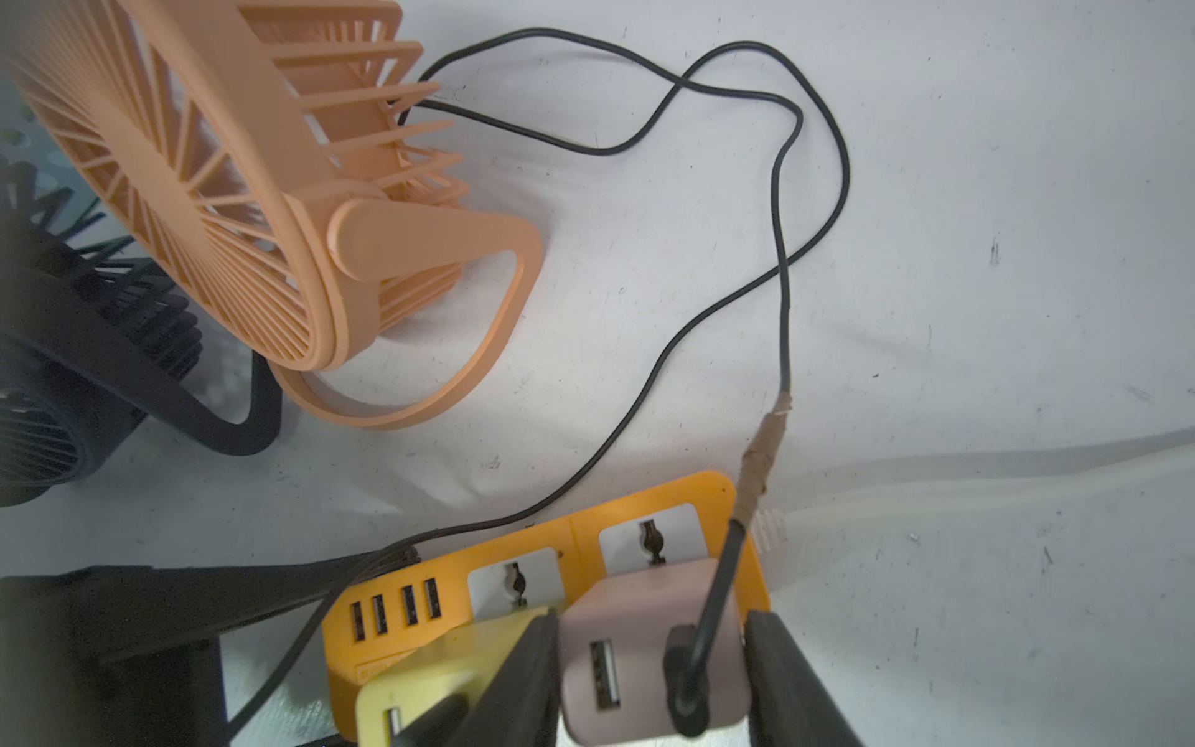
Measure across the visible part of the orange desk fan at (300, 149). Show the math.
Real size ≈ 12.0 cm
Opposite edges: (164, 269), (420, 45)
Size in pixels = √((420 - 164)² + (269 - 45)²) = 340 px
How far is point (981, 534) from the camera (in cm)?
15.9
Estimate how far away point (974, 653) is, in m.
0.152
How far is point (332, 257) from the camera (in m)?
0.115
